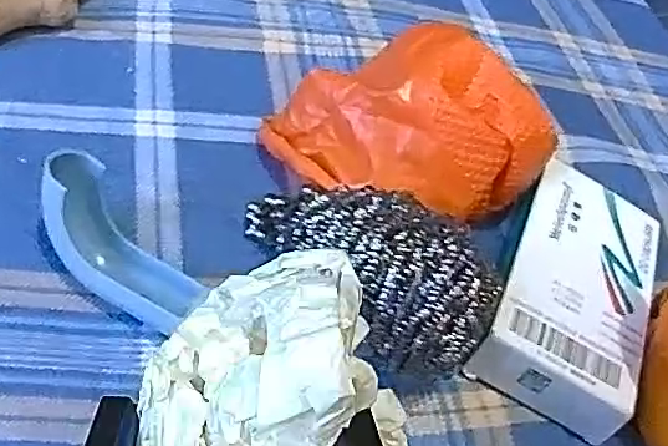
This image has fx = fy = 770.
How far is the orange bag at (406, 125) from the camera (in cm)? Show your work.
Physical span ≈ 6.1 cm
Endpoints: (350, 73), (496, 208)
Span in pixels = √((496 - 350)² + (208 - 73)²) = 199 px
Distance = focal length × physical span / span in pixels = 770 × 6.1 / 199 = 23.6 cm
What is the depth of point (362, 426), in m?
0.111
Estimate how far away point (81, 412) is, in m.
0.177
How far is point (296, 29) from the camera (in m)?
0.294
